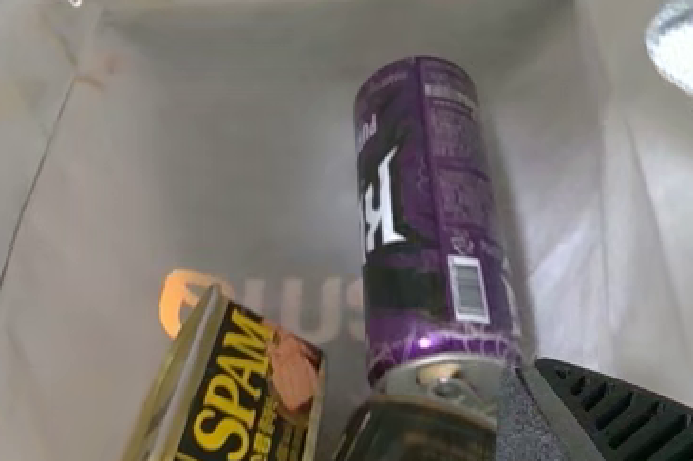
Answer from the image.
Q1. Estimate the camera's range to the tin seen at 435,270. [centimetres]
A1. 26cm

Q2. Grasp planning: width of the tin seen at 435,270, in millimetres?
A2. 51mm

